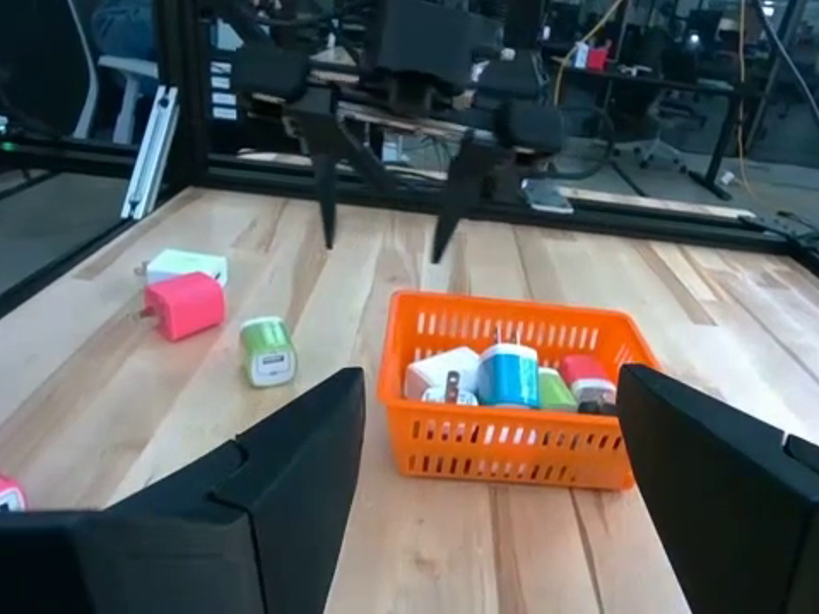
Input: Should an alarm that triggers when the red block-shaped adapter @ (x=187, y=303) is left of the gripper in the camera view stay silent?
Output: No.
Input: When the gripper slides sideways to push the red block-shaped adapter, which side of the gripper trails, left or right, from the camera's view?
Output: Right.
